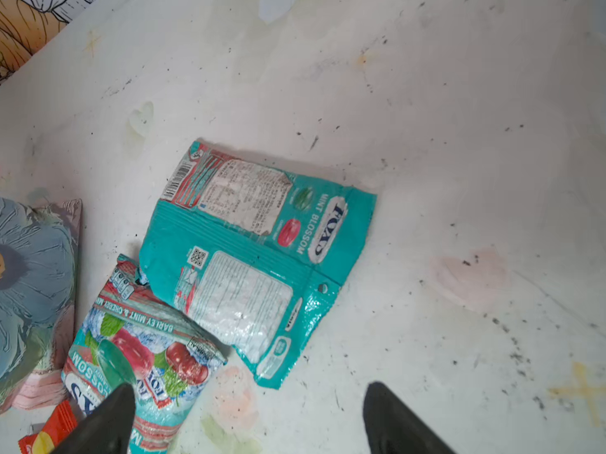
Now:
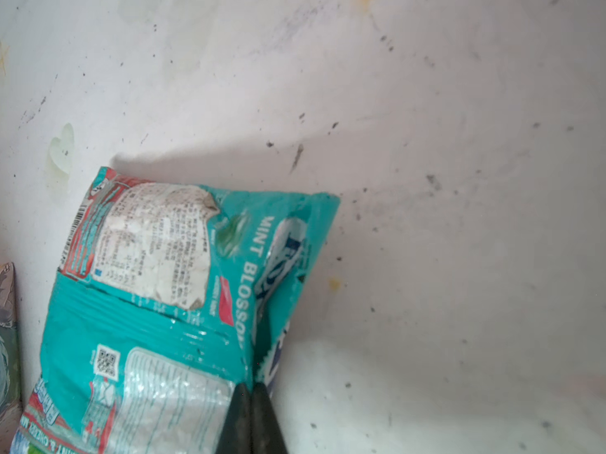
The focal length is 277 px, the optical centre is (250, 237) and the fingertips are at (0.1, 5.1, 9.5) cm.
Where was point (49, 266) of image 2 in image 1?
[119, 203]
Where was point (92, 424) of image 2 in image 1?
[181, 292]
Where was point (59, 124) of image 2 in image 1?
[141, 100]
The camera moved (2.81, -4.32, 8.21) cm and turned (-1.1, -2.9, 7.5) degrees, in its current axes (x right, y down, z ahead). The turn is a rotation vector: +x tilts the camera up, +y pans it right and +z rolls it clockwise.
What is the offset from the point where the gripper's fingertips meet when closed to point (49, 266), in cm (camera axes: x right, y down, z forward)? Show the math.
In image 1: (119, 203)
Lens distortion: small
With the camera's turn undone = (119, 203) rotated by (1.1, 2.9, -7.5) degrees = (132, 215)
Shift in x = 132 - 49 = 83 px
Pixels from centre = 132 - 250 = -118 px
Depth = (focal length * move right - pixels from centre * move ahead) / shift = (277 * 2.81 - (-118) * 8.21) / 83 = (778.37 - (-968.78)) / 83 = 1747.15 / 83 = 21.1 cm
Right of the camera = (x - centre x) * depth / focal length = (49 - 250) * 21.1 / 277 = -15.3 cm
Down from the camera = (y - centre y) * depth / focal length = (266 - 237) * 21.1 / 277 = 2.2 cm
From the fingertips = (right, down, depth) - fingertips = (-15.3, 2.2, 21.1) - (0.1, 5.1, 9.5) = (-15.4, -2.9, 11.6) cm
Between the fingers? no
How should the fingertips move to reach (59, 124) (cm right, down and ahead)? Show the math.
In image 1: (141, 100)
Lens distortion: small
With the camera's turn undone = (141, 100) rotated by (1.1, 2.9, -7.5) degrees = (139, 111)
Shift in x = 139 - 59 = 80 px
Pixels from centre = 139 - 250 = -111 px
Depth = (focal length * move right - pixels from centre * move ahead) / shift = (277 * 2.81 - (-111) * 8.21) / 80 = (778.37 - (-911.31)) / 80 = 1689.68 / 80 = 21.1 cm
Right of the camera ≈ -14.5 cm
Down from the camera ≈ -8.1 cm
From the fingertips = (right, down, depth) - fingertips = (-14.5, -8.1, 21.1) - (0.1, 5.1, 9.5) = (-14.6, -13.2, 11.6) cm
Between the fingers? no
